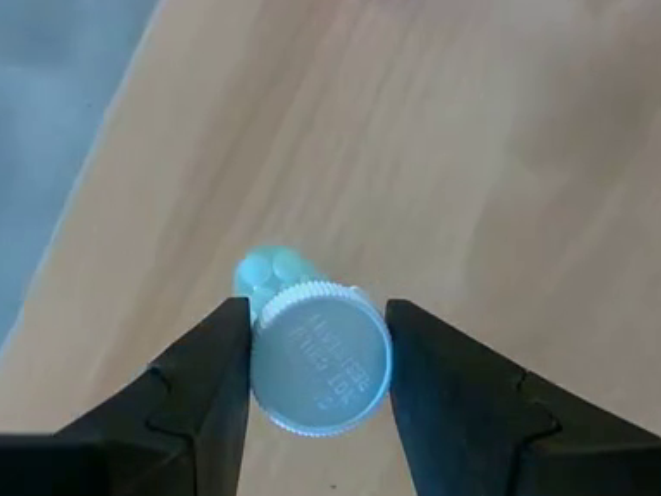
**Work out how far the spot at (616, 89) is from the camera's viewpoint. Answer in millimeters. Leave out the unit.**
163

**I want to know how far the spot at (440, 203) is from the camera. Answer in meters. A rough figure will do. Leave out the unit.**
0.16

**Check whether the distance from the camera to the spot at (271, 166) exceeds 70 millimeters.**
Yes

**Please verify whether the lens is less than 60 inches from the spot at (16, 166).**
Yes

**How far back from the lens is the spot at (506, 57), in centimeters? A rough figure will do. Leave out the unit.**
16

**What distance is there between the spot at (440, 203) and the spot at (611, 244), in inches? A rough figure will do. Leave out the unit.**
2

